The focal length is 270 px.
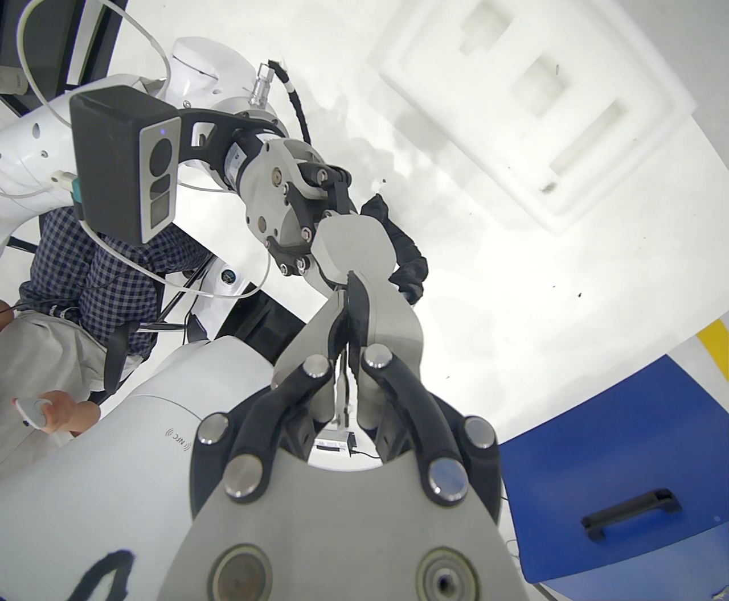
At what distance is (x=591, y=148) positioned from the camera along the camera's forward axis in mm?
297

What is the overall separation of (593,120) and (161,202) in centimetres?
42.7

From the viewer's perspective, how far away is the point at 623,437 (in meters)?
0.434

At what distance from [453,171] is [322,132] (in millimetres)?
191

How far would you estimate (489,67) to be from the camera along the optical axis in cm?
28.5

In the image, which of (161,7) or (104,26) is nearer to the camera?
(161,7)

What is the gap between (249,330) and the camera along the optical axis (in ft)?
3.094

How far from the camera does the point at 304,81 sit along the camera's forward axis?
1.158ft

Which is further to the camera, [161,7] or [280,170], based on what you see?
[161,7]

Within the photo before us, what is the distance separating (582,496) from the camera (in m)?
0.438

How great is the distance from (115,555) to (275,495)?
35.9cm

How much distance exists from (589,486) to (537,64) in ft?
2.144

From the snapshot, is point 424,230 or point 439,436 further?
point 424,230

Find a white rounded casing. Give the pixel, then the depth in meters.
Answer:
(178, 438), 0.357 meters

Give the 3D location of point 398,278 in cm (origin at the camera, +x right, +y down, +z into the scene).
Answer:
(3.2, -0.8, 20.3)

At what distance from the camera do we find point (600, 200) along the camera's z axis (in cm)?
34.5

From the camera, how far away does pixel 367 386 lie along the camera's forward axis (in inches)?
3.28

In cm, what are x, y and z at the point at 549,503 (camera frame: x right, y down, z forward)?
(36.8, 40.4, 47.4)
